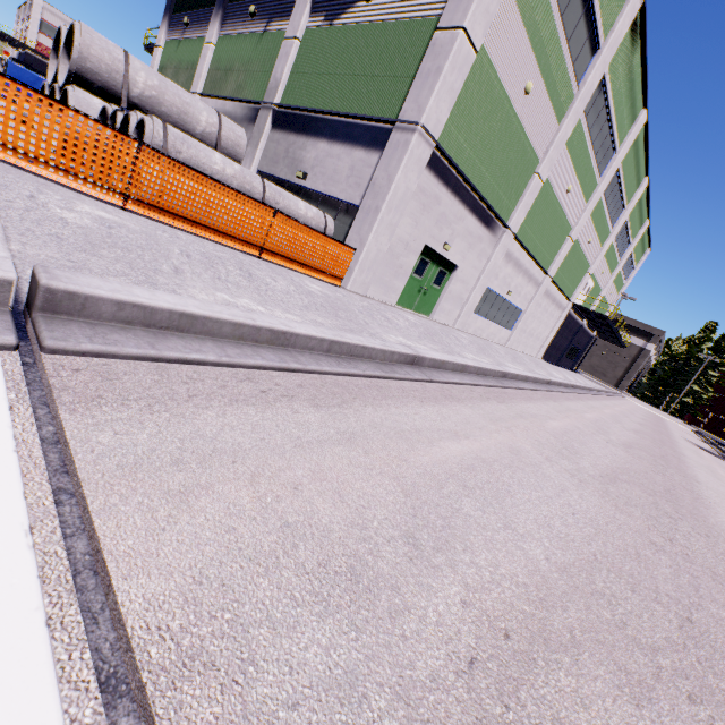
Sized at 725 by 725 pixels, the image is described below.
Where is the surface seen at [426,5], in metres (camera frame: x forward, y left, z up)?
(10.71, -1.89, 10.56)

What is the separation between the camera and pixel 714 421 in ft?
182

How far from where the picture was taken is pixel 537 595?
79.2 inches

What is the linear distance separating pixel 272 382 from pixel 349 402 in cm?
75

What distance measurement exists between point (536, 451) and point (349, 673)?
13.6 feet

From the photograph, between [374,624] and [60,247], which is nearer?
[374,624]

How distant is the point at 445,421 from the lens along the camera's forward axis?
4.12 metres

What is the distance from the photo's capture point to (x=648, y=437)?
12352 mm

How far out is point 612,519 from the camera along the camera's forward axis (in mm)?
3619

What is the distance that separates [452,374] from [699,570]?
3956 mm

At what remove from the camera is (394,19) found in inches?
450

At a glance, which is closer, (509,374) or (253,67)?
(509,374)

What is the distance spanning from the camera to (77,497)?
1424 mm

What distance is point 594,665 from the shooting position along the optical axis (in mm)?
1719

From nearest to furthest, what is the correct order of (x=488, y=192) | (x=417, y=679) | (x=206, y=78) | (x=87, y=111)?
1. (x=417, y=679)
2. (x=87, y=111)
3. (x=488, y=192)
4. (x=206, y=78)

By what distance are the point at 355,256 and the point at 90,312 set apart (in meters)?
9.59

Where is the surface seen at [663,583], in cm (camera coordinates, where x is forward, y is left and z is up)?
(281, -234, -172)

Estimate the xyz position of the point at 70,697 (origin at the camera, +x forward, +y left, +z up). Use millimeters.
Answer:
(875, 704, -808)

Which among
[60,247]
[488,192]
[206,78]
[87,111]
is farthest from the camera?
[206,78]

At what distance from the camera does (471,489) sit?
2.84 m

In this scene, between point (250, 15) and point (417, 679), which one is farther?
point (250, 15)

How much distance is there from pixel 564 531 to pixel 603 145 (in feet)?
79.0

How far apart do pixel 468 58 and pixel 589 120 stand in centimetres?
1093
